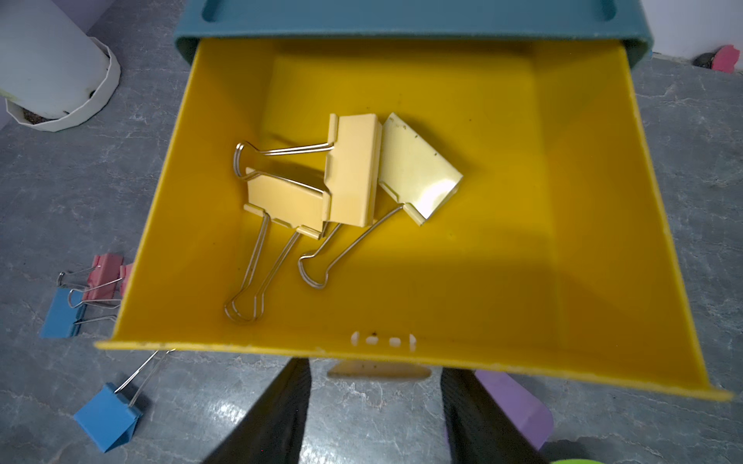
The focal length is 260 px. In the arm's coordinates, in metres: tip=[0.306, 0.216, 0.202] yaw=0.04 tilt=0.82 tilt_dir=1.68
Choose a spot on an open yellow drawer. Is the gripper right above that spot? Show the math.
Open yellow drawer: pixel (603, 200)
Spot straight below the gripper: (386, 344)
Gap right in the picture: about 0.095 m
Gap up in the picture: about 0.062 m
Picture right, in the arm's axes = (cos(yaw), sin(yaw)) = (cos(0.04), sin(0.04)) = (0.999, 0.040)
Picture up, in the arm's axes = (-sin(yaw), cos(yaw)) = (-0.040, 0.999)
Move = gap right * picture right + gap up * picture up = 0.095 * (0.999, 0.040) + 0.062 * (-0.040, 0.999) = (0.092, 0.066) m
New position = tip + move = (0.306, 0.216) + (0.092, 0.066) = (0.398, 0.282) m
Distance to move = sqrt(0.092^2 + 0.066^2) = 0.113 m
Lined up (within 0.02 m)? 0.113 >= 0.02, so no
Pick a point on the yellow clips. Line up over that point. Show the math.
Yellow clips: pixel (354, 169)
Spot straight below the gripper: (386, 344)
Gap right in the picture: about -0.011 m
Gap up in the picture: about 0.083 m
Picture right, in the arm's axes = (cos(yaw), sin(yaw)) = (cos(0.04), sin(0.04)) = (0.999, 0.040)
Picture up, in the arm's axes = (-sin(yaw), cos(yaw)) = (-0.040, 0.999)
Move = gap right * picture right + gap up * picture up = -0.011 * (0.999, 0.040) + 0.083 * (-0.040, 0.999) = (-0.014, 0.082) m
New position = tip + move = (0.306, 0.216) + (-0.014, 0.082) = (0.292, 0.298) m
Distance to move = sqrt((-0.014)^2 + 0.082^2) = 0.083 m
Lined up to begin with (within 0.02 m)? 0.083 >= 0.02, so no
